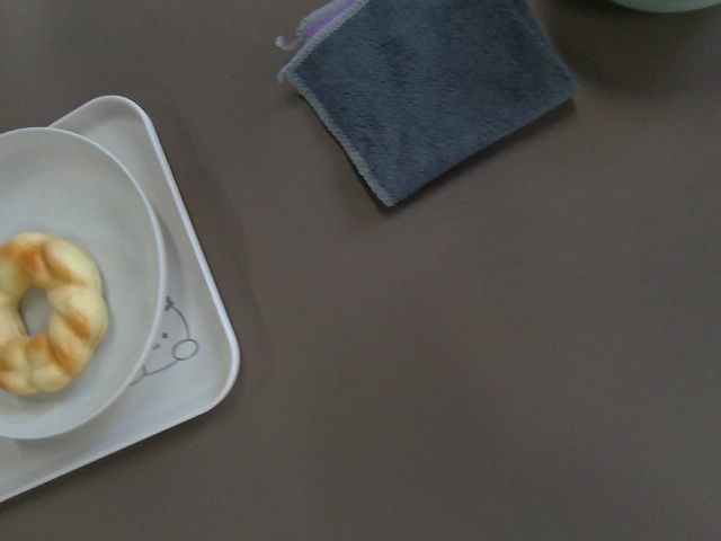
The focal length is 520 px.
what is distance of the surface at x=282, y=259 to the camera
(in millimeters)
323 millimeters
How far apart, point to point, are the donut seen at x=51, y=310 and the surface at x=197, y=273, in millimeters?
99 millimeters
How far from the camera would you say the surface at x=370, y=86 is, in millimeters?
301 millimeters
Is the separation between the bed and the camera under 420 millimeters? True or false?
I can't see the bed here.
